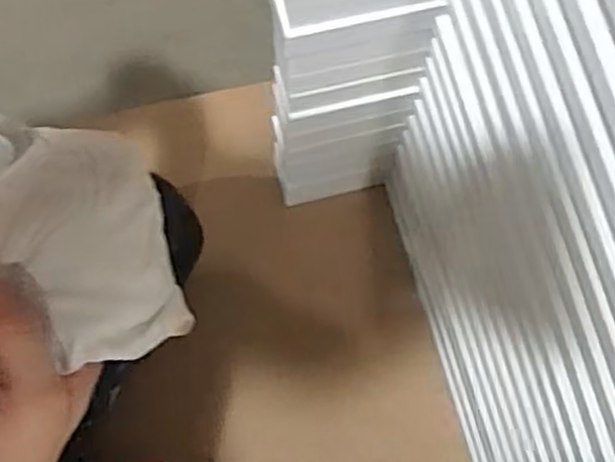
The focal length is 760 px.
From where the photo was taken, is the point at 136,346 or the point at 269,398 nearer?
the point at 136,346

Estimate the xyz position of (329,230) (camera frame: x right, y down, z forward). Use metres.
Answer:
(0.020, 0.000, 0.715)

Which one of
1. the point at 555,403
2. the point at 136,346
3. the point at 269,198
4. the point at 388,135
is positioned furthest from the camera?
the point at 269,198

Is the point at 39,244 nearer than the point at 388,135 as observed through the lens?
Yes

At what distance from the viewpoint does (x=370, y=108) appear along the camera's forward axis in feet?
1.865

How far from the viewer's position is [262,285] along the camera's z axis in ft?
2.257

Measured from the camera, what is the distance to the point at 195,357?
0.657m

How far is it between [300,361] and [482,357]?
0.595 ft

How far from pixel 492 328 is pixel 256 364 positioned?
0.228 metres

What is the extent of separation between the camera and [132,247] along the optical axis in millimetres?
336

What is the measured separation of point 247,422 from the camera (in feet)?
2.119

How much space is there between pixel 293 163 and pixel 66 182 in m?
0.298

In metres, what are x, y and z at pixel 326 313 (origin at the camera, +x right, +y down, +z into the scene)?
(0.017, 0.075, 0.689)

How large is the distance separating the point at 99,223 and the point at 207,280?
34.7 centimetres

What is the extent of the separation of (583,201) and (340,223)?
1.212ft

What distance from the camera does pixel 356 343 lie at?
681 millimetres

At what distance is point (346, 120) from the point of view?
22.64 inches

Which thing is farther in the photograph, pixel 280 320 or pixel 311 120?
pixel 280 320

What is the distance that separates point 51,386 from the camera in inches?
12.26

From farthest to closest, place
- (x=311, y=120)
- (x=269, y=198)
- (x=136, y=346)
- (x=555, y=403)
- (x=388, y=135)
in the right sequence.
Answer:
(x=269, y=198) > (x=388, y=135) > (x=311, y=120) > (x=555, y=403) > (x=136, y=346)

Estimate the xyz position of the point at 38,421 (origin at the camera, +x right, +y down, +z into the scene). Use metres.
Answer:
(-0.111, 0.078, 0.307)

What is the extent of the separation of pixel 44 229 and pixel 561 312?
265 millimetres

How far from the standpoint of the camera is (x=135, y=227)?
341 mm
